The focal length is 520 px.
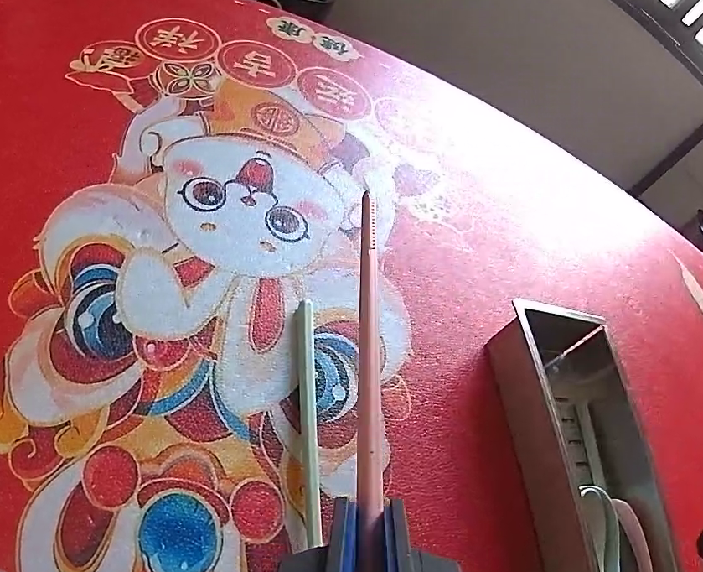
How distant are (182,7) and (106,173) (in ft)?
0.837

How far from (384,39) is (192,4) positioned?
2.834 ft

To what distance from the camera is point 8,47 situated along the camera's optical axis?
1.007ft

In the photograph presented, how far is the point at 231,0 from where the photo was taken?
0.474 meters

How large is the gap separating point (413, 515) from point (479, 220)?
0.256 metres

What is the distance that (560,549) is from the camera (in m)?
0.236

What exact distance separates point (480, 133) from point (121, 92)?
13.72 inches

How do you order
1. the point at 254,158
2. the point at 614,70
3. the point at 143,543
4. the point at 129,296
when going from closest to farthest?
the point at 143,543 → the point at 129,296 → the point at 254,158 → the point at 614,70

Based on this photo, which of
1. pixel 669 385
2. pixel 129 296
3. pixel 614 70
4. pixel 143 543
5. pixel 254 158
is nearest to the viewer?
pixel 143 543

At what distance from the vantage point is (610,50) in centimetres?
113.4

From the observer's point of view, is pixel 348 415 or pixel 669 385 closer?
pixel 348 415

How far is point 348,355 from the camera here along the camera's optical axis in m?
0.275

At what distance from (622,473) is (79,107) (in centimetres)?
43.7

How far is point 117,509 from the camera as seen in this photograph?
0.178 m

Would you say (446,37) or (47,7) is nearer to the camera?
(47,7)

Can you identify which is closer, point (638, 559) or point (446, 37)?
point (638, 559)

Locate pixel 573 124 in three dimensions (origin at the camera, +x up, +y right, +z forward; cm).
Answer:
(48.0, 61.6, 132.6)

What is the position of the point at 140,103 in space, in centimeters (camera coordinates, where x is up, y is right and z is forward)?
(13.2, -14.5, 32.4)

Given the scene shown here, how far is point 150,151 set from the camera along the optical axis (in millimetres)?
301

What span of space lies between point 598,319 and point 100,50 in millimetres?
425

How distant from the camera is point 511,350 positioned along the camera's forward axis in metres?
0.304

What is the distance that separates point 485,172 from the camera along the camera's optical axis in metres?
0.466

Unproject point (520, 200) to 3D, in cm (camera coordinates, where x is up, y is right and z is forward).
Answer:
(8.5, 15.8, 46.7)
